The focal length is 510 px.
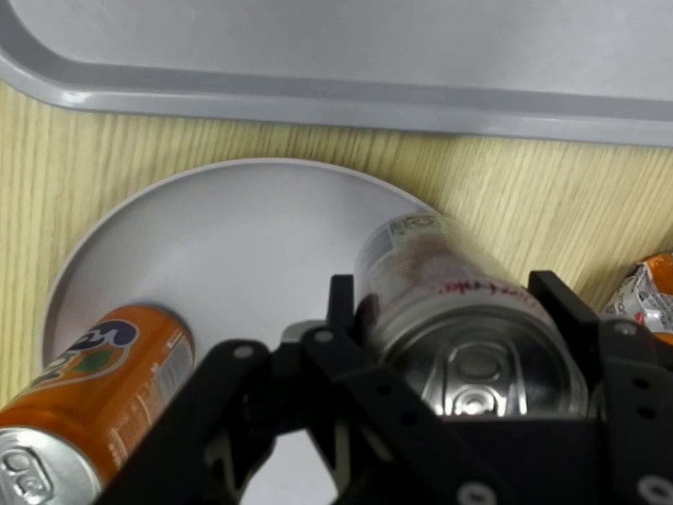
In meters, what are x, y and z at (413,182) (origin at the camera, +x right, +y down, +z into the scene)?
(0.039, -0.036, 0.257)

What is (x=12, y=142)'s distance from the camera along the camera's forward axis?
0.258 meters

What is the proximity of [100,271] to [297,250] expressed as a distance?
10.3cm

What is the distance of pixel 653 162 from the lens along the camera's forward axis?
9.80 inches

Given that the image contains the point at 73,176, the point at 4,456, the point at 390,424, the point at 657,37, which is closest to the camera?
the point at 390,424

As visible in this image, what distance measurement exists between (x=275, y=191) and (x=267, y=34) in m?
0.072

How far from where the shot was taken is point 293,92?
0.233 metres

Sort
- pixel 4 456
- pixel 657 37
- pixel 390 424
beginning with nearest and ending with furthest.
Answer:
pixel 390 424
pixel 4 456
pixel 657 37

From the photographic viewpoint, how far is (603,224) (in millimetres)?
261

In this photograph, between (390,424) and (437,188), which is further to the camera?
(437,188)

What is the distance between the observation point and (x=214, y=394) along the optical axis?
10.2 centimetres

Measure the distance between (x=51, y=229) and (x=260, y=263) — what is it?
11.1cm

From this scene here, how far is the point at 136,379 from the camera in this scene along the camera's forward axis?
0.228 metres

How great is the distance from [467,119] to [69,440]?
20.6 centimetres

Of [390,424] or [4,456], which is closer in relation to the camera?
[390,424]

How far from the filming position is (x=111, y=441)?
0.201 metres

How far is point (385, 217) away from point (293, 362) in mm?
148

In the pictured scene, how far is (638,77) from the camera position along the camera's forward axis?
0.234m

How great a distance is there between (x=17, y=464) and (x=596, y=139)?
0.271 meters

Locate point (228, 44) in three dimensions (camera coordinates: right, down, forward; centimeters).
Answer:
(-5.0, -9.6, 23.7)

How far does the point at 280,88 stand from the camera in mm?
236

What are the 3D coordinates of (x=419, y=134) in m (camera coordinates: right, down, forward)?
(0.041, -0.058, 0.249)

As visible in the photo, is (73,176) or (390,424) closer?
(390,424)
